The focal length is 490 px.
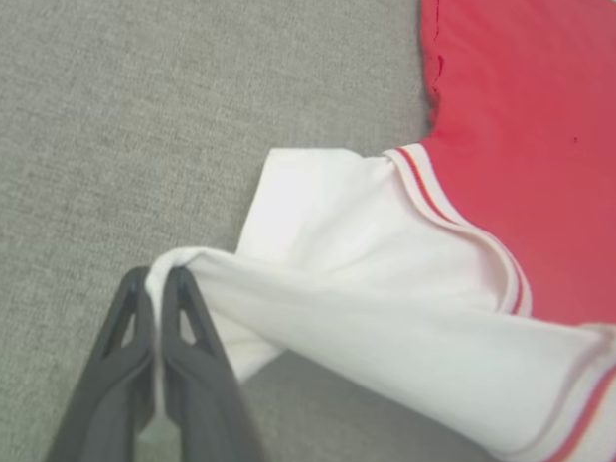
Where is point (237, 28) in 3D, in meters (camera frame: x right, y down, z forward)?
(-0.032, -0.092, 0.222)

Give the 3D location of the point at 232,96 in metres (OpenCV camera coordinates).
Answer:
(-0.030, -0.055, 0.198)

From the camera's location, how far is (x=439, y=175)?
21.2cm

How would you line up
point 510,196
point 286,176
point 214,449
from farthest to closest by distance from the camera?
1. point 510,196
2. point 286,176
3. point 214,449

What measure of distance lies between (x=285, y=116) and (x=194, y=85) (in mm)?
39

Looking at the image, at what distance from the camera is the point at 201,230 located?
16.3 cm

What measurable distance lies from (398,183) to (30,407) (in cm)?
14.8

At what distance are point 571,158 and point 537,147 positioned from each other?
0.065 feet

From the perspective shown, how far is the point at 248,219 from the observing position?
16.5 cm

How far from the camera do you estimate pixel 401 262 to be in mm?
175

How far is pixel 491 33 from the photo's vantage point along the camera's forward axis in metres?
0.291

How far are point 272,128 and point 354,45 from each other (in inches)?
3.07

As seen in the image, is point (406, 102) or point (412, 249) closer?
point (412, 249)

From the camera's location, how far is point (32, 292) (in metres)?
0.131

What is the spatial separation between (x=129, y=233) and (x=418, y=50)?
0.600 feet

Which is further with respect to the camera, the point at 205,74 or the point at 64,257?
the point at 205,74

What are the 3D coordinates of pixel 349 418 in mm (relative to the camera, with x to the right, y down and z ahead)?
(12, 58, 157)

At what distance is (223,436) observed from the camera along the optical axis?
0.211 ft

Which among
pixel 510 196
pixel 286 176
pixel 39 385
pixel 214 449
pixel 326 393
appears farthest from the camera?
pixel 510 196

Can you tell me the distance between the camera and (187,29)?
21.0 centimetres

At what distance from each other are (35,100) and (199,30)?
0.271ft

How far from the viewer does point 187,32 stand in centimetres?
20.8

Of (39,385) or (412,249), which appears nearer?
(39,385)
